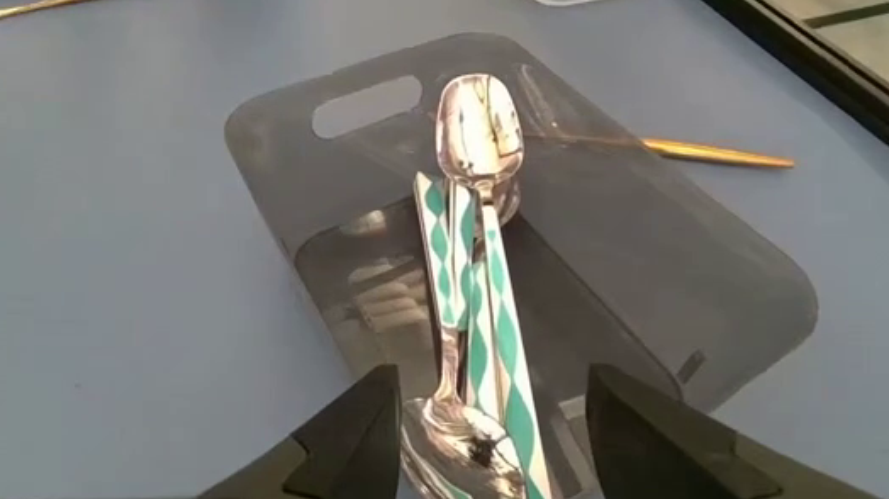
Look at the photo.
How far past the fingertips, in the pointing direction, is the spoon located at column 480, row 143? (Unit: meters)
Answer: 0.162 meters or so.
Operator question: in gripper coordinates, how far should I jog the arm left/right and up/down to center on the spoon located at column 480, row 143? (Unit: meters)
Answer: Move the gripper 0.008 meters right and 0.033 meters up.
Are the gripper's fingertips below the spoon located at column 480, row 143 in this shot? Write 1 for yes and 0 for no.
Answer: 1.
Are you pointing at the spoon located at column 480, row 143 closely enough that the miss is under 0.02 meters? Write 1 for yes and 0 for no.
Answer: 0
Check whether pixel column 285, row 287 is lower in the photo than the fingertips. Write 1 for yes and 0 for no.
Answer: 0.
